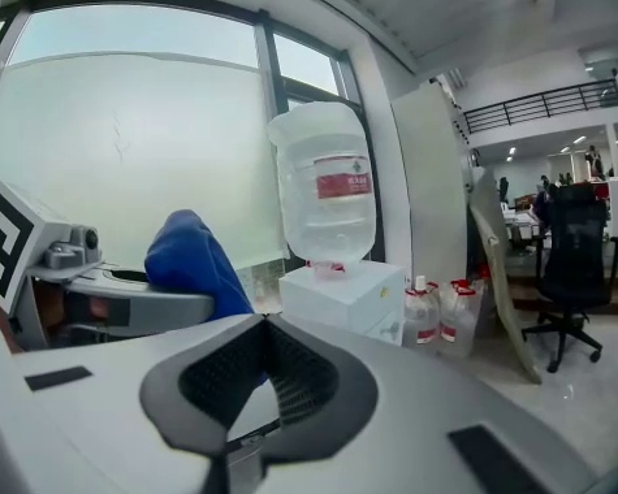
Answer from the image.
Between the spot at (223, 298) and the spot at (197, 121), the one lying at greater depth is the spot at (197, 121).
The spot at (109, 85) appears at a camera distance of forty-four centimetres.
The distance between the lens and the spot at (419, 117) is one hundred twenty-four centimetres.
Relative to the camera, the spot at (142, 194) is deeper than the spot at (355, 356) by fifty-eight centimetres.
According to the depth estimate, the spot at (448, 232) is one hundred thirty-one centimetres from the camera.
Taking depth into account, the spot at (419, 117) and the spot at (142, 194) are one hundred eighty-five centimetres apart.
